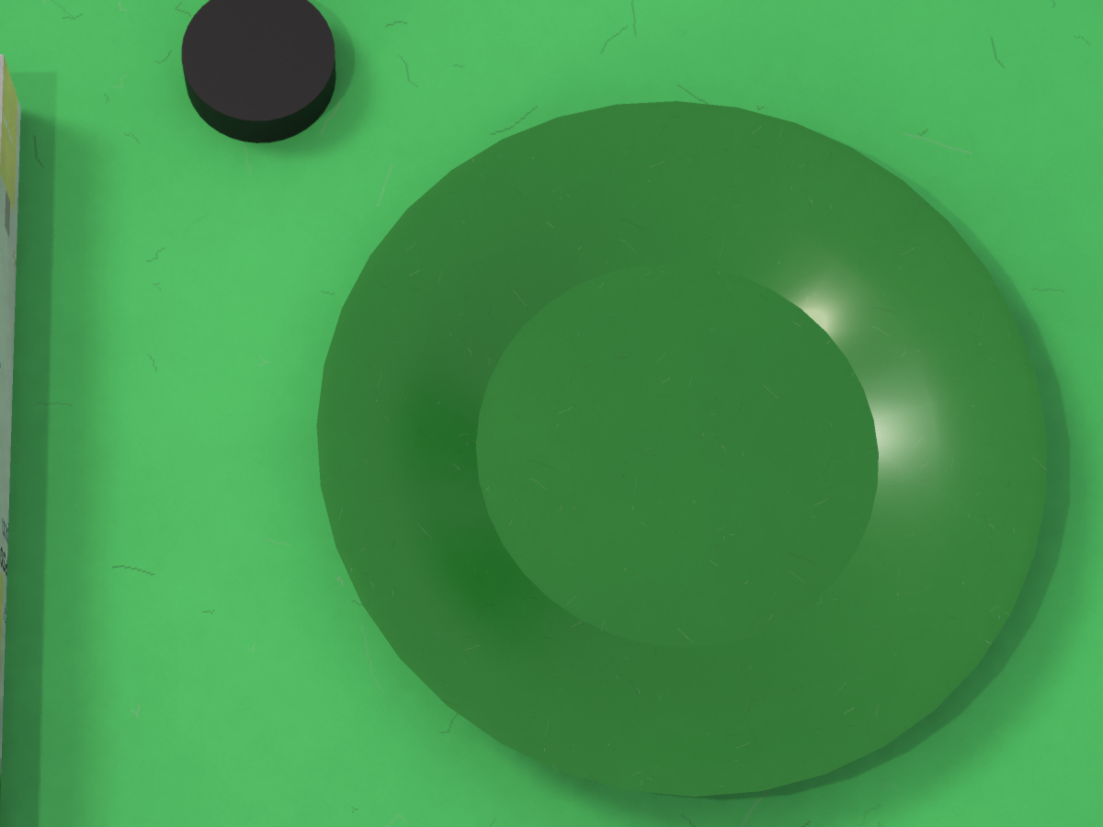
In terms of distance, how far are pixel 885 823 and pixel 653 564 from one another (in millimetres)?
79

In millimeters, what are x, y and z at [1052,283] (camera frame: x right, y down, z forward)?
(123, -32, 586)

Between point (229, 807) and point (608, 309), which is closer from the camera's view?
point (229, 807)

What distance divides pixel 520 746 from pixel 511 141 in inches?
5.75

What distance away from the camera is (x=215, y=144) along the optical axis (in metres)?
0.583

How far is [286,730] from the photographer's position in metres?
0.536

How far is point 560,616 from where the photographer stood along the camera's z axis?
54.4 cm

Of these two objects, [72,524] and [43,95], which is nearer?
[72,524]

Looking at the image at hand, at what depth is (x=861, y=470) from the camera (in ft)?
1.843

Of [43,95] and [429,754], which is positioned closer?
[429,754]

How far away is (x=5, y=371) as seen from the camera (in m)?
0.547

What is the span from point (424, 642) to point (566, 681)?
0.109 ft

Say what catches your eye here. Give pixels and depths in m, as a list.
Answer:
- cap (259, 67): 0.577 m

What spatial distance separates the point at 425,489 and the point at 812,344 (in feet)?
0.331

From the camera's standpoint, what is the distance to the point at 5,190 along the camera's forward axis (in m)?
0.555

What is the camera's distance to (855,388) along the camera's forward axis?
569 millimetres

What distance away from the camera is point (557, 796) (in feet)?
1.756

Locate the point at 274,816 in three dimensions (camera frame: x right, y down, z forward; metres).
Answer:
(-0.062, 0.090, 0.529)
